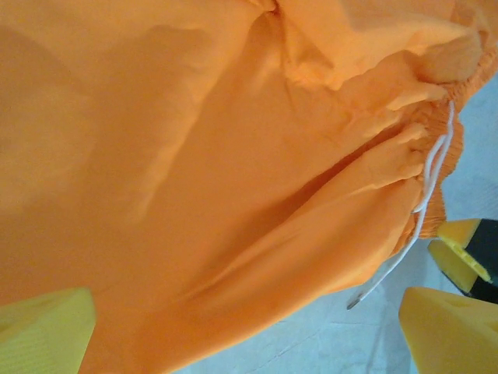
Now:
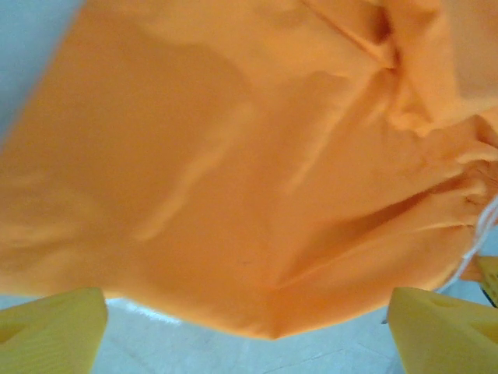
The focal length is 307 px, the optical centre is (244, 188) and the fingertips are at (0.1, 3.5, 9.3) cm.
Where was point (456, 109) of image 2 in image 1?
[358, 47]
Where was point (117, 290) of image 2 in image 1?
out of view
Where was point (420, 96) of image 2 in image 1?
[310, 39]
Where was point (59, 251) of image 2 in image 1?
out of view
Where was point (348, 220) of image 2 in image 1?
[265, 205]
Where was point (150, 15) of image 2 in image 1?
out of view
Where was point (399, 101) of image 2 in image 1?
[289, 50]
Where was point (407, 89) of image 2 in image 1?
[293, 34]
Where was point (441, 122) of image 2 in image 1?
[349, 66]
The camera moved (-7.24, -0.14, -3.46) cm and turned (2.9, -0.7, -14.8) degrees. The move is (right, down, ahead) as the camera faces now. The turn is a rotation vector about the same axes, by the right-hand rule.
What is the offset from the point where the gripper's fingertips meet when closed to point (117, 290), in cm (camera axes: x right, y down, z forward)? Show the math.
Same point in image 1: out of view, so can't triangulate
Depth ≈ 16.2 cm
Right of the camera = (x - centre x) · depth / focal length = (117 - 244) · 16.2 / 307 = -6.7 cm
Down from the camera = (y - centre y) · depth / focal length = (290 - 188) · 16.2 / 307 = 5.4 cm
From the fingertips = (right, down, depth) - fingertips = (-6.7, 5.4, 16.2) - (0.1, 3.5, 9.3) = (-6.8, 1.9, 6.9) cm
Between the fingers? no
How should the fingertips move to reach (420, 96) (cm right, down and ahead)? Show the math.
Same point in image 1: (310, 39)
Lens distortion: small
Without the rotation = (310, 39) rotated by (-2.9, 0.7, 14.8) degrees = (346, 79)
Parallax in x = 346 - 420 = -74 px
Pixels from centre = 346 - 244 = 102 px
Depth = (focal length · move right - pixels from centre · move ahead) / parallax = (307 · (-7.24) - 102 · (-3.46)) / (-74) = (-2222.68 - (-352.92)) / (-74) = -1869.76 / (-74) = 25.3 cm
Right of the camera ≈ 14.7 cm
Down from the camera ≈ -7.7 cm
From the fingertips = (right, down, depth) - fingertips = (14.7, -7.7, 25.3) - (0.1, 3.5, 9.3) = (14.6, -11.2, 16.0) cm
Between the fingers? no
